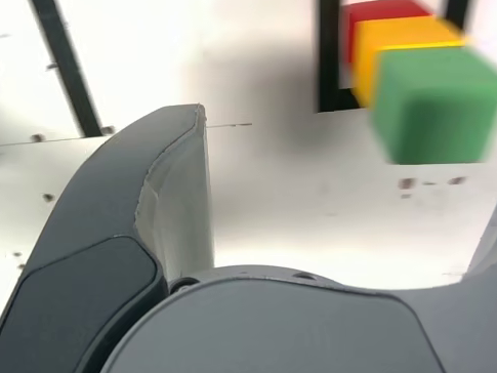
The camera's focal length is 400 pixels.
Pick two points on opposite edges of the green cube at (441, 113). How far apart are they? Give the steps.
Actual size ≈ 5.4 cm
Opposite edges: (441, 48), (441, 163)
Apparent size = 163 − 48 = 115 px
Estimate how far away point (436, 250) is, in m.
0.373
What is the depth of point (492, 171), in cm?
31.9
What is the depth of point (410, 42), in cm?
19.5
